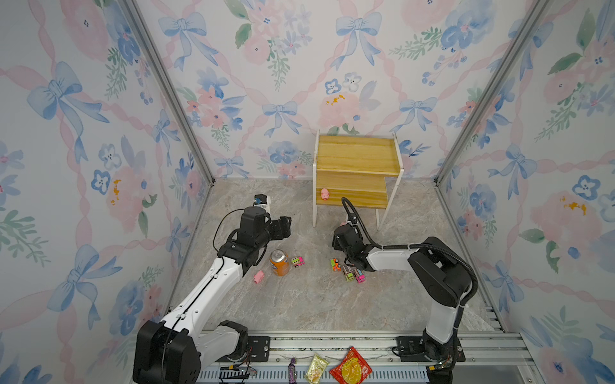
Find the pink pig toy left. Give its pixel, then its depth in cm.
(259, 275), 89.1 cm
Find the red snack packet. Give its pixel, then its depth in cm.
(353, 363), 71.8 cm
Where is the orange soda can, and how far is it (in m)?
(279, 261), 0.834 m
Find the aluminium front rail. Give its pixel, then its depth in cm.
(391, 359), 74.1 cm
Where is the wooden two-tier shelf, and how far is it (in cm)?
(352, 171), 79.8 cm
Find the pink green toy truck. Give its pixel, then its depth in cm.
(298, 261), 91.8 cm
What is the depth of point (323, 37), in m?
0.79
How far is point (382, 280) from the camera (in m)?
0.91
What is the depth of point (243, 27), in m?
0.76
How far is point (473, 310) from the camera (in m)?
0.84
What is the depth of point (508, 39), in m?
0.79
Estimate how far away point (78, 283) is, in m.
0.54
